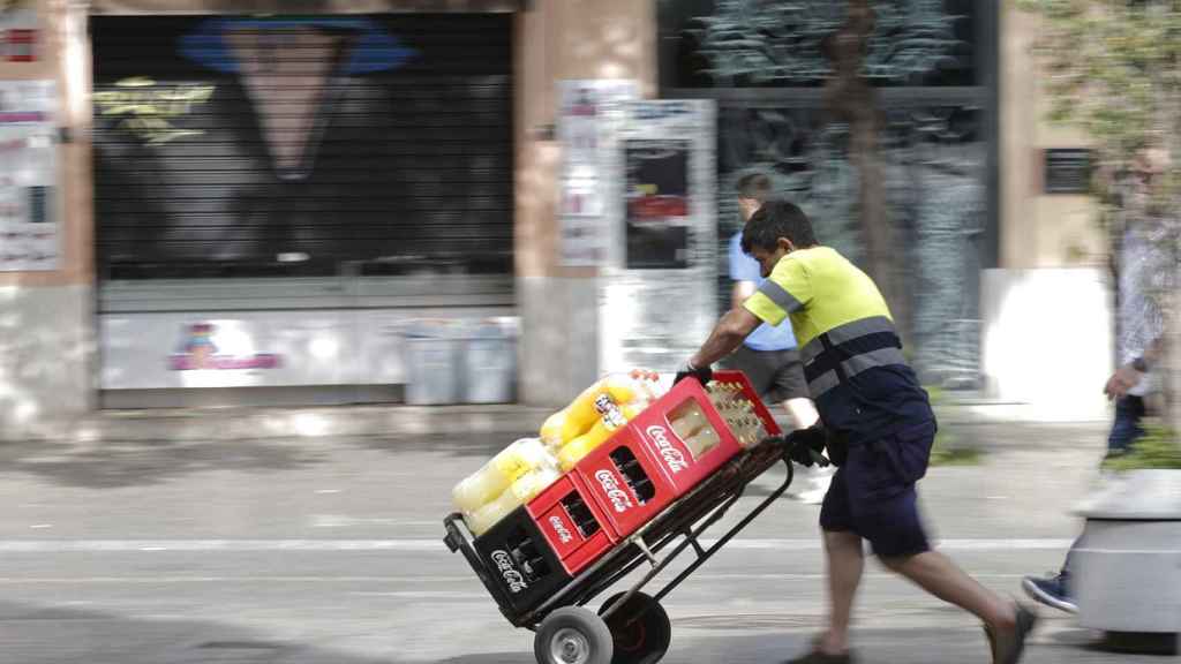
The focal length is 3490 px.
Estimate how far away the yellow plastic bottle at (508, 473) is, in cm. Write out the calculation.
Edge pixels: (452, 502), (546, 447)
True size ≈ 36.5 cm
Size in the image = √((546 - 452)² + (502 - 447)²) = 109 px
Distance = focal length · true size / size in the image = 3490 · 36.5 / 109 = 1168.7 cm
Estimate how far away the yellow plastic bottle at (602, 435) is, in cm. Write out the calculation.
Edge pixels: (560, 468), (638, 403)
True size ≈ 33.7 cm
Size in the image = √((638 - 560)² + (468 - 403)²) = 102 px
Distance = focal length · true size / size in the image = 3490 · 33.7 / 102 = 1153.1 cm
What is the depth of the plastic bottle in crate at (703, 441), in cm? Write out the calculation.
Edge pixels: (687, 447), (714, 429)
True size ≈ 10.3 cm
Size in the image = √((714 - 687)² + (447 - 429)²) = 32 px
Distance = focal length · true size / size in the image = 3490 · 10.3 / 32 = 1123.3 cm
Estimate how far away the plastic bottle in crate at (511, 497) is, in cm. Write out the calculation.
Edge pixels: (467, 527), (557, 468)
True size ≈ 35.8 cm
Size in the image = √((557 - 467)² + (527 - 468)²) = 108 px
Distance = focal length · true size / size in the image = 3490 · 35.8 / 108 = 1156.9 cm
